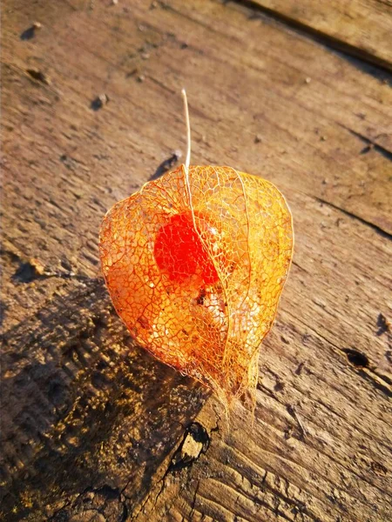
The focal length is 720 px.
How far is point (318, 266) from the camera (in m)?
0.17
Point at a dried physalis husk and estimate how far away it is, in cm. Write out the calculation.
Position in the image: (199, 270)
Edges: (189, 167), (222, 400)
Size in pixels = sqrt((222 - 189)^2 + (400 - 167)^2) = 235 px
Physical size: about 4.6 cm
Depth = focal length * physical size / size in pixels = 720 * 4.6 / 235 = 14.1 cm
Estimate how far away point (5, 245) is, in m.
0.16
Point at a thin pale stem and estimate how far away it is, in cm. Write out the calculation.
Position in the image: (187, 131)
Edges: (184, 89), (187, 174)
Size in pixels = sqrt((187 - 184)^2 + (174 - 89)^2) = 85 px
Physical size: about 1.7 cm
Depth = focal length * physical size / size in pixels = 720 * 1.7 / 85 = 14.4 cm
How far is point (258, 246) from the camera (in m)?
0.14
